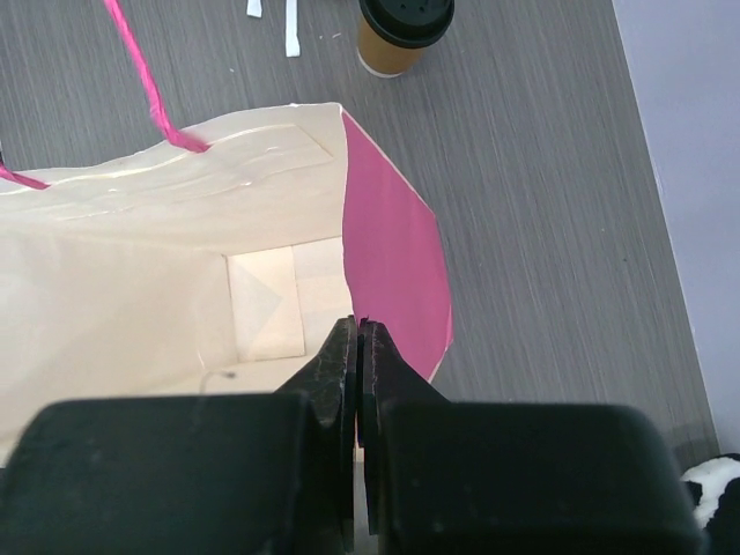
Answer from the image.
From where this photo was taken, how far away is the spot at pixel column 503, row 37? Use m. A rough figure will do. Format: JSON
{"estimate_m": 0.53}
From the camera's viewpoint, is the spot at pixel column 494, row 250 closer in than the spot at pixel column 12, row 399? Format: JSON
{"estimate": false}
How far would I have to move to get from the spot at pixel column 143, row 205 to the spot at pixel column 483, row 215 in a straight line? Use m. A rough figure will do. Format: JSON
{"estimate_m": 0.37}
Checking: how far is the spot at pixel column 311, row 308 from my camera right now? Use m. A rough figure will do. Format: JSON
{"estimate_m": 0.41}
